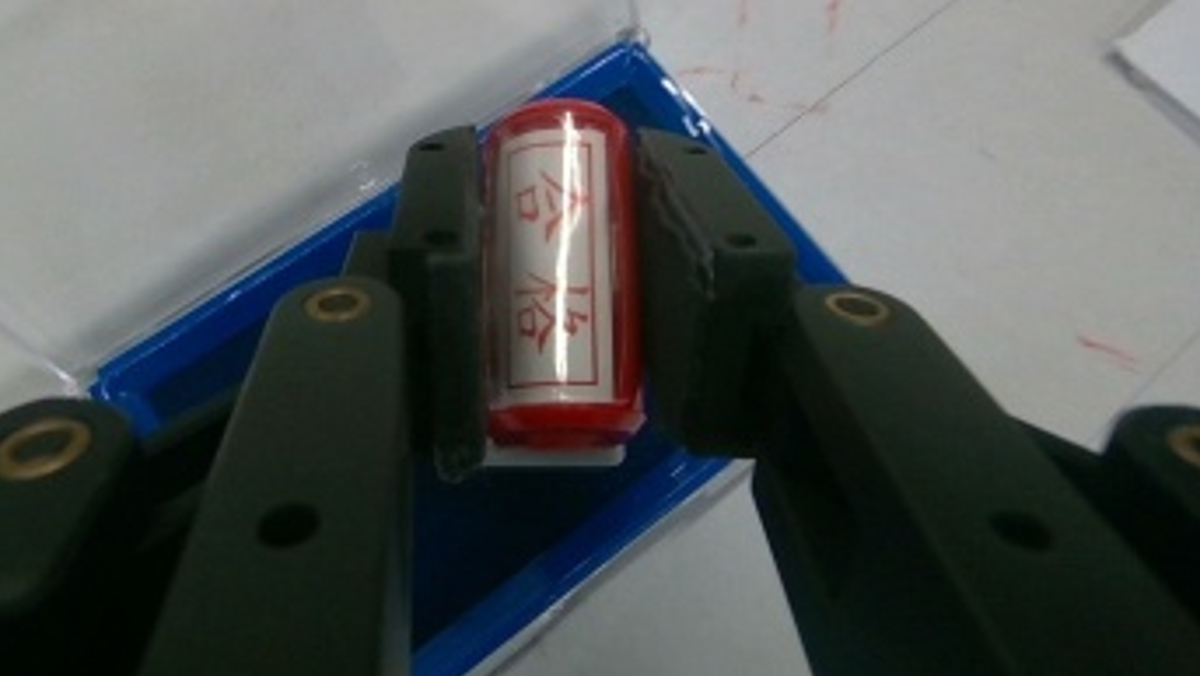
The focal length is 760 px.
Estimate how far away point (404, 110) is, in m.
0.179
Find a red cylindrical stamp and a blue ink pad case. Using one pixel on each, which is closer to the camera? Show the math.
Red cylindrical stamp: at (558, 274), depth: about 9.6 cm
Blue ink pad case: at (533, 530), depth: about 13.8 cm
Depths: 9.6 < 13.8
Closer to the camera: red cylindrical stamp
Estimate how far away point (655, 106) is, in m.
0.162
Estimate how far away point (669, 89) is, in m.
0.162
